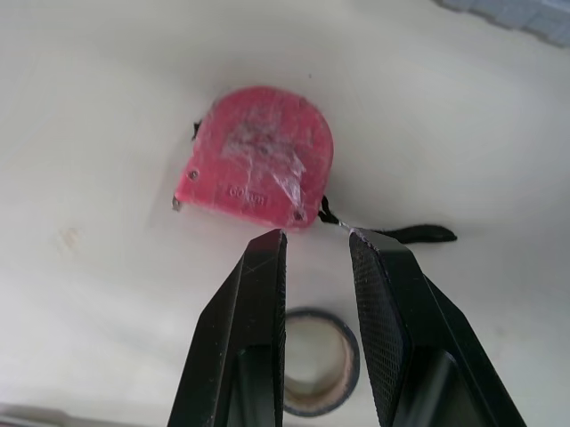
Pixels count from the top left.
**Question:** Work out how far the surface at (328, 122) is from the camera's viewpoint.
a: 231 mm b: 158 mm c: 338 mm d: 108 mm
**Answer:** b

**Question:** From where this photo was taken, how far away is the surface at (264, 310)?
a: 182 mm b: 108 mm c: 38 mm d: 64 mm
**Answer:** d

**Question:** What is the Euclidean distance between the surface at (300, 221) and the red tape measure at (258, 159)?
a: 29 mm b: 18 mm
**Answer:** a

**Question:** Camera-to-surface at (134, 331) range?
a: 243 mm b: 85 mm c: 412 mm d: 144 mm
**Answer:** d

